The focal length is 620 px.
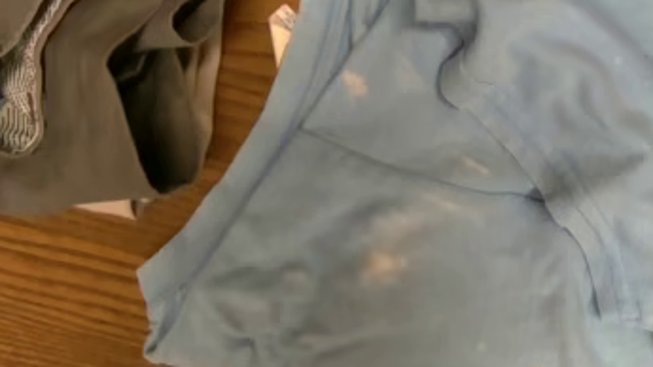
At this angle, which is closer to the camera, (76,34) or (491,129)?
(76,34)

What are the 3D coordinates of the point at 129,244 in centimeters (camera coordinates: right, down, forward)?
(-8.5, 2.7, 28.1)

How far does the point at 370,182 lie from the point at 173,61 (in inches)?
3.52

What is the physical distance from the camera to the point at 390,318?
0.847ft

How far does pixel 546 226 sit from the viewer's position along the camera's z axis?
0.791ft

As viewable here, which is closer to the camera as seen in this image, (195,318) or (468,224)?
(468,224)

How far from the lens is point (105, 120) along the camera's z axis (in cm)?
18.9

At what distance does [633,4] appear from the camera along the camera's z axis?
0.23m

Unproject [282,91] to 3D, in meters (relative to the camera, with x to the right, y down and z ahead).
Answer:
(-0.017, -0.038, 0.260)

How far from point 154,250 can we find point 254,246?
4.5cm

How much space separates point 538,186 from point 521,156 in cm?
1.4

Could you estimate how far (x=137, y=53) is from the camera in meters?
0.20

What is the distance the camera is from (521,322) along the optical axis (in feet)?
0.81

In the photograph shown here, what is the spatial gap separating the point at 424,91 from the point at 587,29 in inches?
2.70

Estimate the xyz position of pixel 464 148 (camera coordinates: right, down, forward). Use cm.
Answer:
(5.6, -1.4, 24.5)

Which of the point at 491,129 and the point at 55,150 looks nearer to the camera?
the point at 55,150

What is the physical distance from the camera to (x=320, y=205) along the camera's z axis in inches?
10.26

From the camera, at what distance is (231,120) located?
26.6 centimetres

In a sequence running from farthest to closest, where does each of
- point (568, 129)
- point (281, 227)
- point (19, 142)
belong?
point (281, 227) → point (568, 129) → point (19, 142)

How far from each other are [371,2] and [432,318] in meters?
0.13

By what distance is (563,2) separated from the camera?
0.23 metres

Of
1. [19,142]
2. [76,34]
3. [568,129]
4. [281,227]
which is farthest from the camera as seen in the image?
[281,227]

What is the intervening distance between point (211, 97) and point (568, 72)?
146mm
